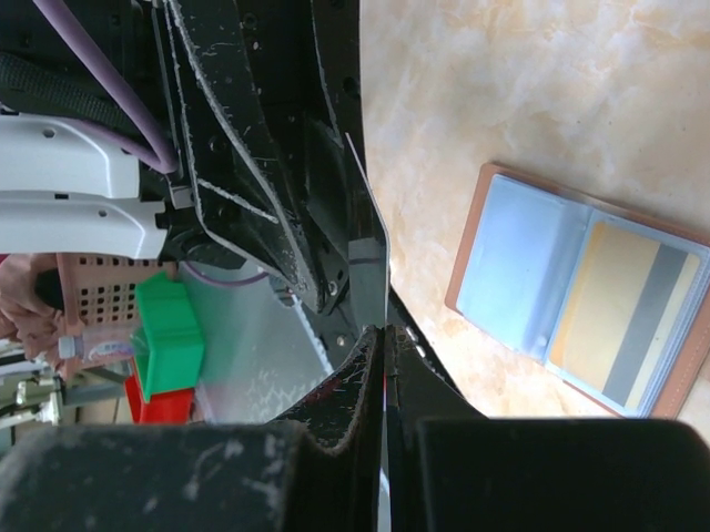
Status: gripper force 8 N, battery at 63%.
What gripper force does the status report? The status reports a gripper force of 8 N.
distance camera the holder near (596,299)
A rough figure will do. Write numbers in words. Nine inches.
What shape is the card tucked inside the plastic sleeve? It is a flat rectangle.
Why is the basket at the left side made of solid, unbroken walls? It isn't solid; the pink basket's side is full of small holes.
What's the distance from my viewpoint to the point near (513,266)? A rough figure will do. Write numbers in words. Eleven inches.
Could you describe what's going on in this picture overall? An open card wallet with clear plastic sleeves lies on a cream, marbled surface, with a card showing in one sleeve. Dark gripper fingers point in from the bottom edge, and black and white robot hardware fills the upper left. Colorful containers and a pink basket sit in the background at the left.
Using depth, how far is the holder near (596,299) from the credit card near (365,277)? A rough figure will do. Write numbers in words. Five inches.
